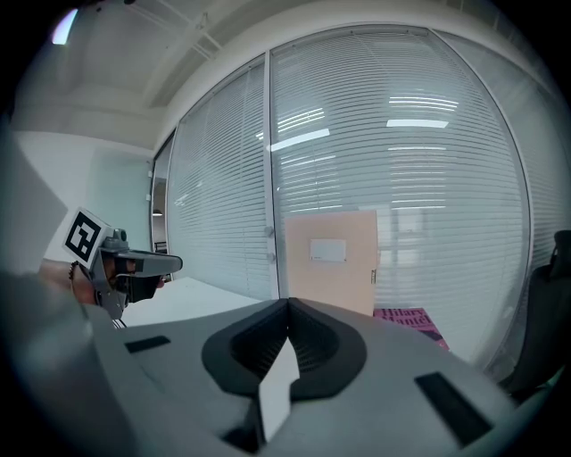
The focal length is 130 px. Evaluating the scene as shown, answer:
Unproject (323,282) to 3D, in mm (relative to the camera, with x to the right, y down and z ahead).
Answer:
(93, 135, 327)

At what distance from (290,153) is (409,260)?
1.738ft

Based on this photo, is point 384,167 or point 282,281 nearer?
point 384,167

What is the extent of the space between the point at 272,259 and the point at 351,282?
274 millimetres

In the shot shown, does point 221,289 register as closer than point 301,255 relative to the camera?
No

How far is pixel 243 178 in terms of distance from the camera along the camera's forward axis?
0.56 m

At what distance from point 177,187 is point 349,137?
3.782ft

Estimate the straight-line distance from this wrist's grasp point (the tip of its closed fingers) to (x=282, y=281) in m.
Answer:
0.39

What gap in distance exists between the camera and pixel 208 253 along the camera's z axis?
677mm

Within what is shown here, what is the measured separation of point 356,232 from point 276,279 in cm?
32.1

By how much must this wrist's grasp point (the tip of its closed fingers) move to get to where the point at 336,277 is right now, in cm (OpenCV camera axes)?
(13.0, 6.3, 20.5)

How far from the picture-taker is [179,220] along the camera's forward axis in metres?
0.83

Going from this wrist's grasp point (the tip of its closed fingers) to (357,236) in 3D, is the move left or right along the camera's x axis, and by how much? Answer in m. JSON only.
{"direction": "right", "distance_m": 0.169}

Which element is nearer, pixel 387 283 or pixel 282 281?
pixel 387 283

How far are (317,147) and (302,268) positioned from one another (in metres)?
0.40

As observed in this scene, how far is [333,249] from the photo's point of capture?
1.029ft

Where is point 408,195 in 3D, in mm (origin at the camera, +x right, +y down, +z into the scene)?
(347, -101, 302)

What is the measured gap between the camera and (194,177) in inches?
29.39

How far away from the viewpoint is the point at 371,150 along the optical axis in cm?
34.1

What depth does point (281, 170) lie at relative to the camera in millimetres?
481

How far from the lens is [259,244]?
0.53 meters

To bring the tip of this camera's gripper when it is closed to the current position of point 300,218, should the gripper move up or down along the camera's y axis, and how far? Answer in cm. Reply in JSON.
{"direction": "up", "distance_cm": 8.5}

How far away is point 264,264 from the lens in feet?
1.69

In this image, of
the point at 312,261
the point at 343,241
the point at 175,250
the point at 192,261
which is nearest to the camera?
the point at 343,241

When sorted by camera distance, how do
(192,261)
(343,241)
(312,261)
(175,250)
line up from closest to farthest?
1. (343,241)
2. (312,261)
3. (192,261)
4. (175,250)

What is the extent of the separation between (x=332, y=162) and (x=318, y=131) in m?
0.14

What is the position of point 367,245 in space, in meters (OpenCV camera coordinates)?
(0.183, 0.034, 0.280)
